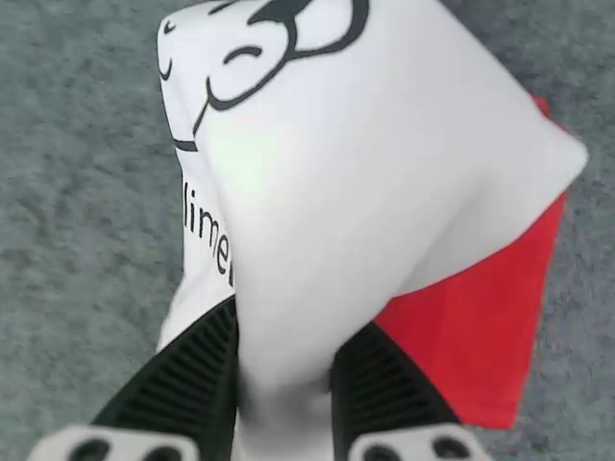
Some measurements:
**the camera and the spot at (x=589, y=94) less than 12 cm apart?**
no

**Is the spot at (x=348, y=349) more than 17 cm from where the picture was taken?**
no

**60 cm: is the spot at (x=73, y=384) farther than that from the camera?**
no

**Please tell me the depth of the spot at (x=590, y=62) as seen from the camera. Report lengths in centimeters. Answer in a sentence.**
The spot at (x=590, y=62) sits 27.5 cm from the camera.

